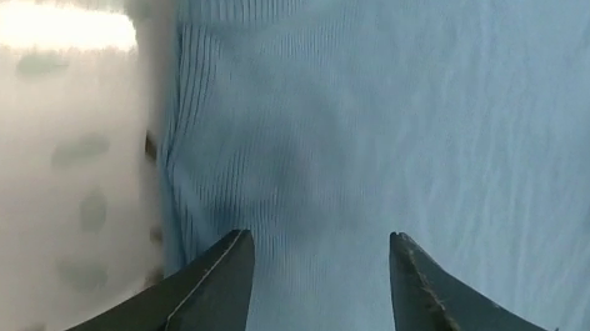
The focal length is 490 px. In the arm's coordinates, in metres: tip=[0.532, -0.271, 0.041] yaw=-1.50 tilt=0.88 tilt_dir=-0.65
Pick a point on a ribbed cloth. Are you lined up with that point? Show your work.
Ribbed cloth: pixel (409, 58)
Going straight down, the gripper lands at: (272, 215)
Offset right in the image ≈ 0.064 m
Offset up in the image ≈ 0.053 m
Image right, in the arm's axes = (cos(yaw), sin(yaw)) = (cos(-1.50), sin(-1.50)) = (0.071, -0.997)
Image up, in the arm's axes = (-sin(yaw), cos(yaw)) = (0.997, 0.071)
Move = offset right * image right + offset up * image up = 0.064 * (0.071, -0.997) + 0.053 * (0.997, 0.071) = (0.057, -0.060) m
New position = tip + move = (0.532, -0.271) + (0.057, -0.060) = (0.589, -0.331) m
Distance to move = sqrt(0.057^2 + (-0.060)^2) = 0.083 m
Lined up (within 0.02 m)? 0.083 >= 0.02, so no
